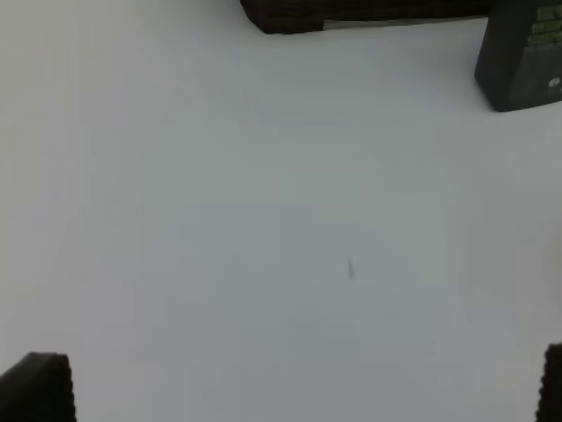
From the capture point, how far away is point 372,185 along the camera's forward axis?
1.556ft

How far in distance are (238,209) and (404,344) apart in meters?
0.130

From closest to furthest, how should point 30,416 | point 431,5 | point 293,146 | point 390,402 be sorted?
point 30,416 → point 390,402 → point 293,146 → point 431,5

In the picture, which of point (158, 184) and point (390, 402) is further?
point (158, 184)

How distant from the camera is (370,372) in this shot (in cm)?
40.0

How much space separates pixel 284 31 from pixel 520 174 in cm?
20.1

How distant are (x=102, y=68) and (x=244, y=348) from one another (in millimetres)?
244

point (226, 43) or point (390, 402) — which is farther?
point (226, 43)

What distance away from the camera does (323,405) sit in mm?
389

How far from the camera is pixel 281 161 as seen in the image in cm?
48.6

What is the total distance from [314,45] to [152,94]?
127 mm

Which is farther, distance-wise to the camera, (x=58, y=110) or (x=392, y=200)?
(x=58, y=110)

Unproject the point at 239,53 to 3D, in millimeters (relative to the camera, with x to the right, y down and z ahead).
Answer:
(-30, -116, 547)

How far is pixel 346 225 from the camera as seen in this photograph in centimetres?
45.6

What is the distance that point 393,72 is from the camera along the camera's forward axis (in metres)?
0.536

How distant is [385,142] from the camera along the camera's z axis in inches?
19.53

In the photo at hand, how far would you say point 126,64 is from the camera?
0.540m

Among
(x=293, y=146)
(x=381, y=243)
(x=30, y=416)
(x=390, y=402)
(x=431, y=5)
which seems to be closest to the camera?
(x=30, y=416)

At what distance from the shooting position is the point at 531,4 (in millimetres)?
434

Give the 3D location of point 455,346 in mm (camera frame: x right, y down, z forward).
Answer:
(94, 72, 409)

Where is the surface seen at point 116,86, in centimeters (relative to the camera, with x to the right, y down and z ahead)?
(-11.6, -8.7, 52.6)

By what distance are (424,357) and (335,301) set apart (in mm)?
56

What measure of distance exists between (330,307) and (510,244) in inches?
4.58
